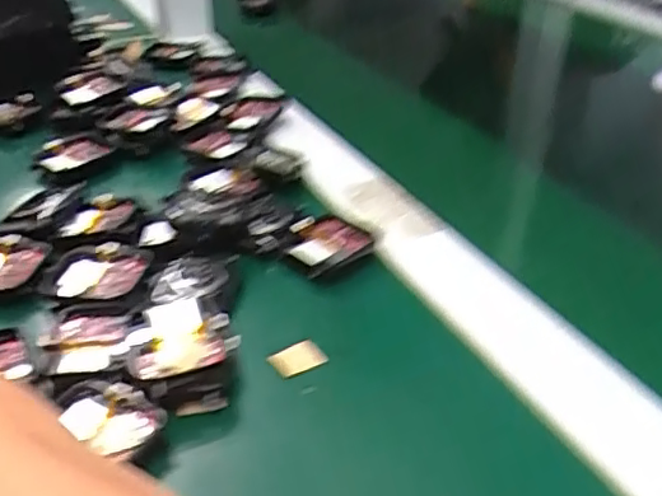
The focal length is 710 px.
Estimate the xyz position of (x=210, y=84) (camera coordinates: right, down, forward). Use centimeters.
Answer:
(-8.9, -12.1, 52.4)

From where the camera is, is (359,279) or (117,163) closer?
(359,279)

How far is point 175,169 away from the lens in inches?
17.50

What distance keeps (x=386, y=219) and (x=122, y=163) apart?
168 mm

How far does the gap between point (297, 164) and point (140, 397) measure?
7.79 inches

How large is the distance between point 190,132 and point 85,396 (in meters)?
0.230

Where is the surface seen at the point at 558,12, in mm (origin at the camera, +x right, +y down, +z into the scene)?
(263, -274, 822)

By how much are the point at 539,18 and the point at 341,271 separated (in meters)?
0.624

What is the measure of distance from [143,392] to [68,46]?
15.40 inches

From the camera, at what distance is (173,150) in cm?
44.9

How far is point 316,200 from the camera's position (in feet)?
1.285

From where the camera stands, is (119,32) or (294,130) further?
(119,32)

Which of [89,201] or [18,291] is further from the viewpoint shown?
[89,201]

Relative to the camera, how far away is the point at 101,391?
26.6cm

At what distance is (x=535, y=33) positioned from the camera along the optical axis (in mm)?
864

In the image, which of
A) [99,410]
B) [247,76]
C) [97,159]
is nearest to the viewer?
[99,410]

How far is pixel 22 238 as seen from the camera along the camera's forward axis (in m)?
0.346

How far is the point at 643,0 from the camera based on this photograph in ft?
2.466

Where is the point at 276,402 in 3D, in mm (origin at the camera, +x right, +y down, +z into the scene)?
(-21, 61, 282)

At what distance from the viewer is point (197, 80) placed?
1.744 feet

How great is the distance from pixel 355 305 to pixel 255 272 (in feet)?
0.185

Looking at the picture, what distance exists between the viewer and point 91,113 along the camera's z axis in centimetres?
47.8

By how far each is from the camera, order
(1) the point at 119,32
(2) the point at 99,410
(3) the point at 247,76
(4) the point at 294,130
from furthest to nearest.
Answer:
(1) the point at 119,32 > (3) the point at 247,76 > (4) the point at 294,130 > (2) the point at 99,410
